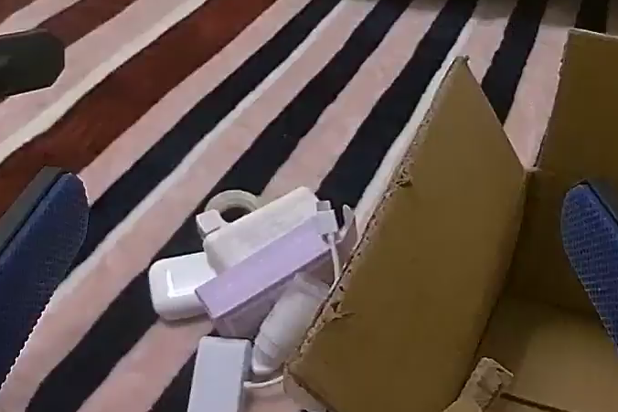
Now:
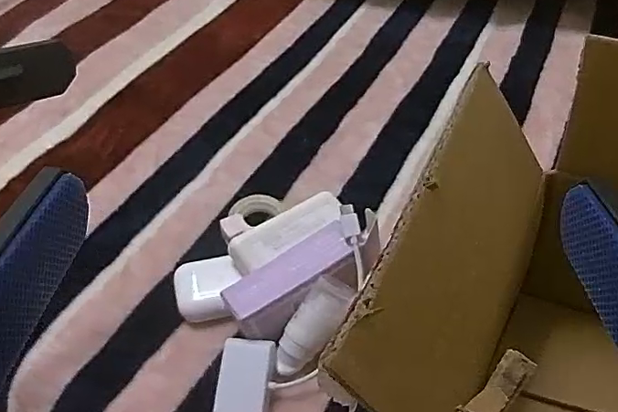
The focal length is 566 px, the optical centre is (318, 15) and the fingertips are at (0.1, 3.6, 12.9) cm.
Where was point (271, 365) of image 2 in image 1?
[246, 364]
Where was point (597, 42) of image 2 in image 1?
[581, 37]
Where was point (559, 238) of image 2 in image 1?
[557, 238]
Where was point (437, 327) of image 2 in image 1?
[417, 326]
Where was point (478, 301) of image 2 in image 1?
[455, 304]
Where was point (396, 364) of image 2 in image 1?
[368, 370]
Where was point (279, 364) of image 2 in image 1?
[254, 362]
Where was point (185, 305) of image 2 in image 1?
[160, 302]
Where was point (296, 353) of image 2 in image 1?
[271, 352]
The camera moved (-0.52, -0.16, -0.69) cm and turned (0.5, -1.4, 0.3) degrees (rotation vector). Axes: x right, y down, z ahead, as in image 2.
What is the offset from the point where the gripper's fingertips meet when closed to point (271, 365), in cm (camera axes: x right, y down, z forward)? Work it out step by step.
Match in image 1: (246, 364)
Lens distortion: too large to triangulate
Depth: about 26.6 cm
Right of the camera: about -2.6 cm
Down from the camera: about 19.2 cm
Offset = (right, down, depth) - fingertips = (-2.6, 19.2, 26.6) - (0.1, 3.6, 12.9) = (-2.7, 15.6, 13.7) cm
If I closed now, would that point be between the fingertips? no
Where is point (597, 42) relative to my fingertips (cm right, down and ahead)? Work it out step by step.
Match in image 1: (581, 37)
Lens distortion: too large to triangulate
Depth: about 22.9 cm
Right of the camera: about 12.4 cm
Down from the camera: about 1.2 cm
Offset = (right, down, depth) - fingertips = (12.4, 1.2, 22.9) - (0.1, 3.6, 12.9) = (12.3, -2.4, 10.0) cm
If I closed now, would that point be between the fingertips? no
